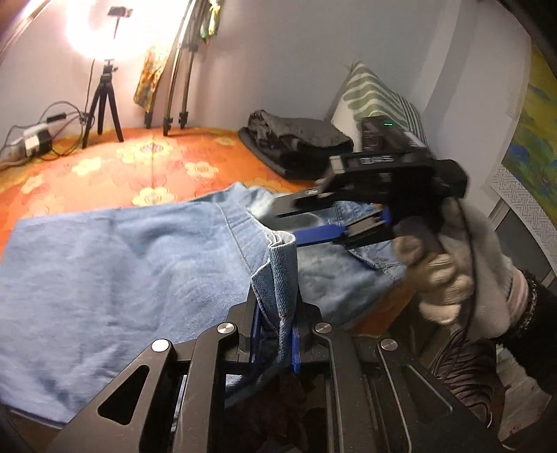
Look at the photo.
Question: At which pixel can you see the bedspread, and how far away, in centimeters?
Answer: (115, 166), 29.9 cm

